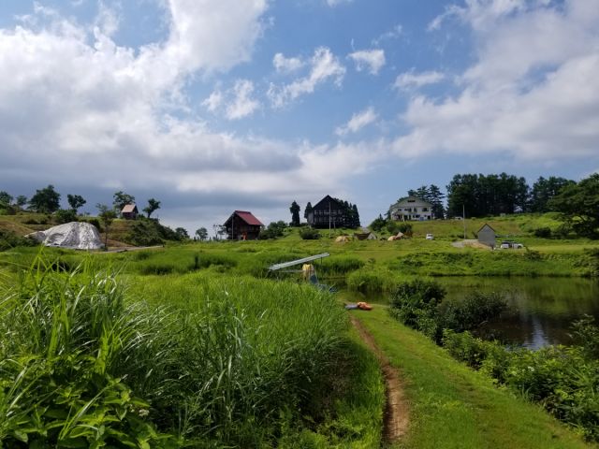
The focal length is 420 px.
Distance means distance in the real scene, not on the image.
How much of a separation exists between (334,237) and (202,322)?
210 feet

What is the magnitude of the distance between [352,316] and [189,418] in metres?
10.1

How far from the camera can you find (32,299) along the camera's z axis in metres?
3.73

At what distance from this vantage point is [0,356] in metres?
3.40

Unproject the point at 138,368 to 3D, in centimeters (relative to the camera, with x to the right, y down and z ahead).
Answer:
(-151, 135, 394)

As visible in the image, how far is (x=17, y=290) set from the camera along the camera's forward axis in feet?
13.7

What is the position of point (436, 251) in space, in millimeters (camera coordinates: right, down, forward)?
(14036, 2730, 42844)

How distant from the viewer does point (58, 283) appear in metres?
4.05

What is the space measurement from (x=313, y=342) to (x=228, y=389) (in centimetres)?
227

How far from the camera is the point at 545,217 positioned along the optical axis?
7594cm

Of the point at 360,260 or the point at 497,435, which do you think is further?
the point at 360,260

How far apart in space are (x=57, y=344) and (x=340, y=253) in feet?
131

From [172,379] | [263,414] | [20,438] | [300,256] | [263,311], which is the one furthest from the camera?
[300,256]

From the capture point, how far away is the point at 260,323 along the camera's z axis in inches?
246

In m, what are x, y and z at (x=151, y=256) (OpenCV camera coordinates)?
(-10.34, 2.25, 29.17)

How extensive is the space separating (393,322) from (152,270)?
16378mm

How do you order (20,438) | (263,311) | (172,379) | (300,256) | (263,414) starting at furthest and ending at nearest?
(300,256), (263,311), (263,414), (172,379), (20,438)

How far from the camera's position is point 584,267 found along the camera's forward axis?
35.4 m

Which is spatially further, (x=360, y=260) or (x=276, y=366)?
(x=360, y=260)

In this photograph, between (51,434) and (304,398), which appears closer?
(51,434)

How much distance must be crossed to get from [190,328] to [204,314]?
51 centimetres

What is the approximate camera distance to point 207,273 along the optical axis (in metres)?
15.8

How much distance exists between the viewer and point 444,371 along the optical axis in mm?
8391
